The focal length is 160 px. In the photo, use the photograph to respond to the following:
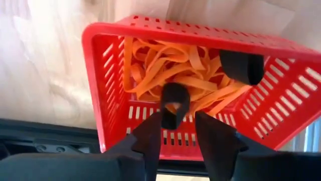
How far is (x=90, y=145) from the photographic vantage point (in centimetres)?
19.3

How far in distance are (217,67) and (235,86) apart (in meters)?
0.027

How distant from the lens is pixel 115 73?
0.115 m

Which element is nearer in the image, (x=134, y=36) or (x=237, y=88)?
(x=134, y=36)

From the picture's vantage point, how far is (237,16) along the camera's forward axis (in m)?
0.119

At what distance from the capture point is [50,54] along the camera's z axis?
0.135 m

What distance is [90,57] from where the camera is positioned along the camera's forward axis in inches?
2.98

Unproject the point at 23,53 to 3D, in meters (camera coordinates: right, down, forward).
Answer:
(-0.114, -0.032, 0.133)

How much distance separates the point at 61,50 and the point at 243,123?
0.187 meters

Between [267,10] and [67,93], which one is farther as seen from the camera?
[67,93]

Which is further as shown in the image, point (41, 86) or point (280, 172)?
point (41, 86)

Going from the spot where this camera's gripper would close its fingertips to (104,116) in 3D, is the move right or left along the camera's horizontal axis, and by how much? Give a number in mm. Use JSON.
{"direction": "left", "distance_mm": 49}

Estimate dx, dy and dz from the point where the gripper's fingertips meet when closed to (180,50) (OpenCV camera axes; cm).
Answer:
(0.3, -4.7, 0.3)

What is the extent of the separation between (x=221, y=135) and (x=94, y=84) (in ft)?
0.223

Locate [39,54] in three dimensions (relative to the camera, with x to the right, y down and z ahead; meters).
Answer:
(-0.103, -0.031, 0.134)

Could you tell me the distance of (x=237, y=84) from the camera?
140 millimetres

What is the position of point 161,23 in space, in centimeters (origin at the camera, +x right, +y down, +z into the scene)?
(0.0, -4.3, 10.2)

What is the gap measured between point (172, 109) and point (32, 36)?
0.122 meters

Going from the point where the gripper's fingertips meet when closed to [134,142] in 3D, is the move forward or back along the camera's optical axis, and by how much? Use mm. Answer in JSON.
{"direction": "back", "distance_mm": 46}

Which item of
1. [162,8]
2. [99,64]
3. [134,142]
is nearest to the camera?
[134,142]

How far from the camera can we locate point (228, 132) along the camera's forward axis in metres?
0.073

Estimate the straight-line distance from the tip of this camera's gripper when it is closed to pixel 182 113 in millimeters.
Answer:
24

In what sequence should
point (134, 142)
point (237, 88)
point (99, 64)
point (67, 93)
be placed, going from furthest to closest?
point (67, 93), point (237, 88), point (99, 64), point (134, 142)

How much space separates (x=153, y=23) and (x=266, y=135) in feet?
0.462

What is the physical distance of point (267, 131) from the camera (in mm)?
149

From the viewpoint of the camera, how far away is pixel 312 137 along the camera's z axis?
0.182 m

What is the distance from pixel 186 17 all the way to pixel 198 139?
0.086 m
